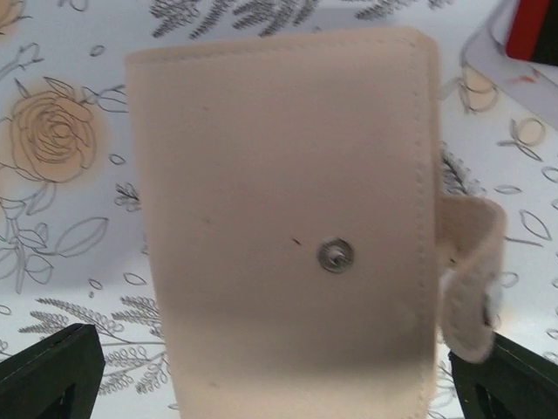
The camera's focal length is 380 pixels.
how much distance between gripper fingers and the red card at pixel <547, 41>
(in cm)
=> about 10.1 cm
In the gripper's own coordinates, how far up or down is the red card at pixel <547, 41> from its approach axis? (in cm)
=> up 7.0 cm
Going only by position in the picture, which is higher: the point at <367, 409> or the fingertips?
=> the fingertips
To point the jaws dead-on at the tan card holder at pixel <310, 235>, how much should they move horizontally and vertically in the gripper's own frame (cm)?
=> right 0.8 cm, then up 2.8 cm
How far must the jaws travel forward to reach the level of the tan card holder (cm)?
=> about 0.7 cm
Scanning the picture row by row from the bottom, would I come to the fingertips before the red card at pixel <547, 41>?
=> yes
